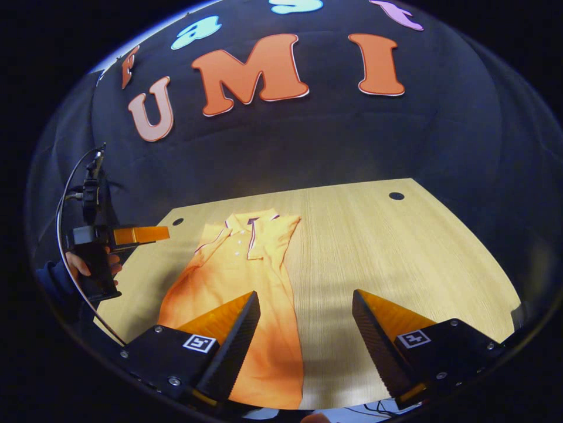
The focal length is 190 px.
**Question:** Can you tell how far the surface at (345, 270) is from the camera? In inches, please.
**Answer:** 13 in

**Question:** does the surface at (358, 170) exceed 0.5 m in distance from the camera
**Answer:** yes

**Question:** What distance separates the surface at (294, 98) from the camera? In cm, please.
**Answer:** 48 cm

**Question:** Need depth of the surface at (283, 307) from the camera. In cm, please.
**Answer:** 29 cm

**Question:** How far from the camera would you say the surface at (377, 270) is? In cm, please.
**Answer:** 32 cm

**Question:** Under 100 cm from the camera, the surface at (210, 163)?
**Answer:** yes

